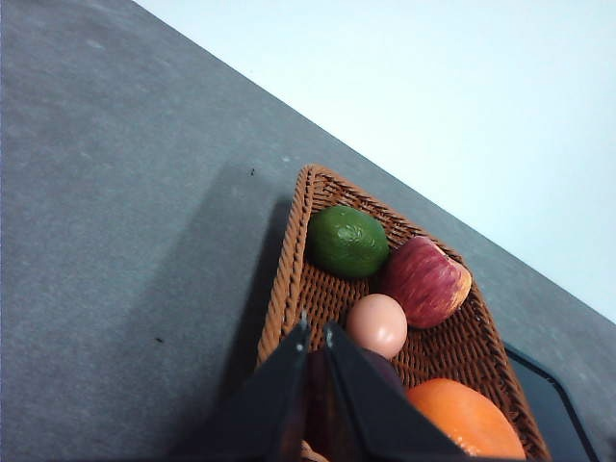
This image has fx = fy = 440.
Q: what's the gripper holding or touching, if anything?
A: The fingers are over a dark purplish object in the basket, but it's not clear if they're touching it.
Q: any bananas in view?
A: no, none
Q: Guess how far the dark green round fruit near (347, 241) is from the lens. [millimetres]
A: 348mm
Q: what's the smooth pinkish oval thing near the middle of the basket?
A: an egg
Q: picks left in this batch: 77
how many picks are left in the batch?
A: 77 picks
